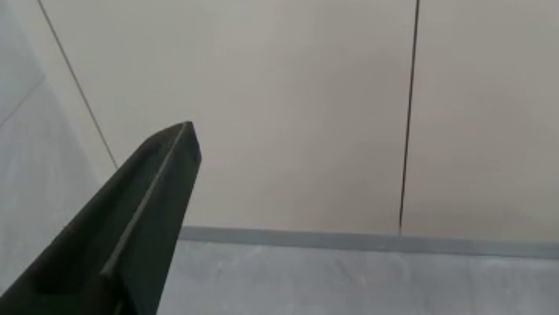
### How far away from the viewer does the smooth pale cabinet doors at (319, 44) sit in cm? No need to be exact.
54 cm

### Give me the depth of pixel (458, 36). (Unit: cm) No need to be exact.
50 cm

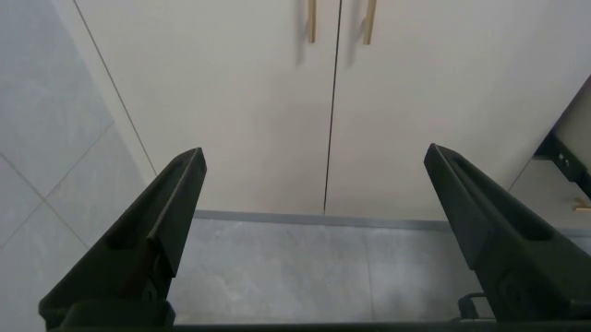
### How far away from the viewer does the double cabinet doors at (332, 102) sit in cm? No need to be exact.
53 cm

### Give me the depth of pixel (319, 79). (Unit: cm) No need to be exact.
50 cm

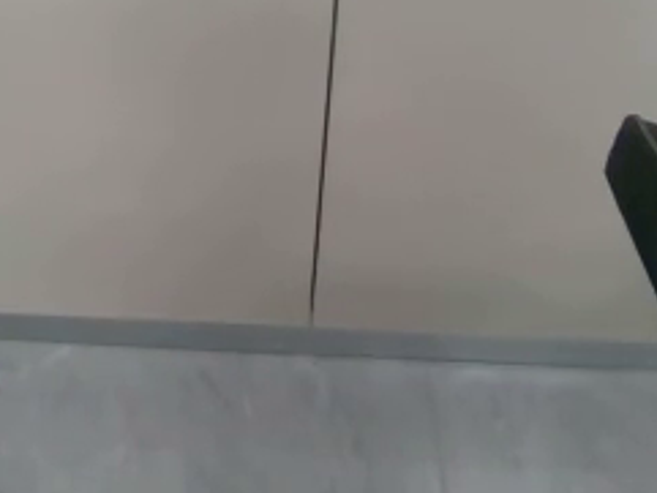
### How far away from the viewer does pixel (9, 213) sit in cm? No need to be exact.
66 cm

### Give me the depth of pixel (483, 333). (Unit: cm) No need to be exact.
78 cm

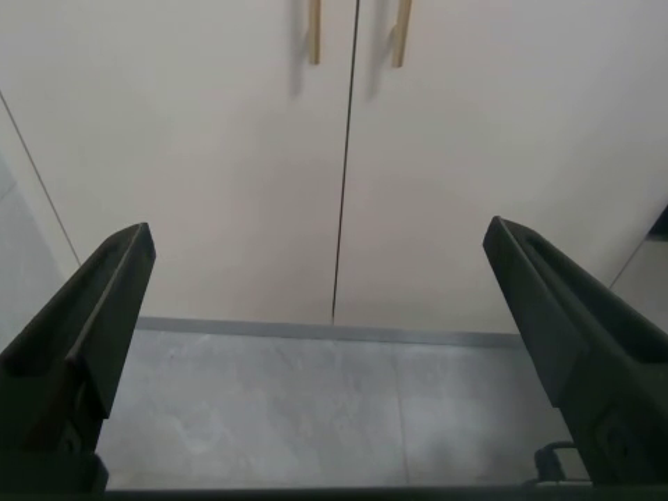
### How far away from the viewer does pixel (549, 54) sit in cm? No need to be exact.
46 cm

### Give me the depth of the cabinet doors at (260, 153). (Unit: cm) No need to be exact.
53 cm

